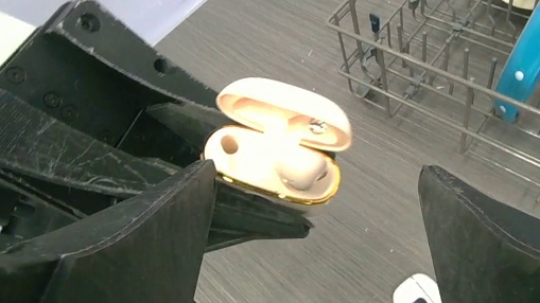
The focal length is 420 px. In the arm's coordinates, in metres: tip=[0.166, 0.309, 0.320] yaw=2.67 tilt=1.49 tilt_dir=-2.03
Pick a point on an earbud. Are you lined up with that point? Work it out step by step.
Earbud: at (301, 166)
Spot straight below the gripper: (315, 176)
Gap right in the image ≈ -0.004 m
Gap up in the image ≈ 0.003 m
Image right, in the arm's axes = (cos(yaw), sin(yaw)) = (cos(2.67), sin(2.67)) = (-0.891, 0.454)
Image up, in the arm's axes = (-sin(yaw), cos(yaw)) = (-0.454, -0.891)
Move = gap right · image right + gap up · image up = -0.004 · (-0.891, 0.454) + 0.003 · (-0.454, -0.891) = (0.002, -0.004) m
Goal = tip + move = (0.166, 0.309) + (0.002, -0.004) = (0.168, 0.305) m
Length of the move = √(0.002² + (-0.004)²) = 0.004 m
Lined up (within 0.02 m)? 0.004 < 0.02, so yes
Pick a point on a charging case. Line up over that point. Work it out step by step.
Charging case: at (271, 154)
Spot straight below the gripper: (315, 176)
Gap right in the image ≈ -0.016 m
Gap up in the image ≈ 0.010 m
Image right, in the arm's axes = (cos(yaw), sin(yaw)) = (cos(2.67), sin(2.67)) = (-0.891, 0.454)
Image up, in the arm's axes = (-sin(yaw), cos(yaw)) = (-0.454, -0.891)
Move = gap right · image right + gap up · image up = -0.016 · (-0.891, 0.454) + 0.010 · (-0.454, -0.891) = (0.010, -0.016) m
Goal = tip + move = (0.166, 0.309) + (0.010, -0.016) = (0.176, 0.293) m
Length of the move = √(0.010² + (-0.016)²) = 0.019 m
Lined up already (within 0.02 m)? 0.019 < 0.02, so yes
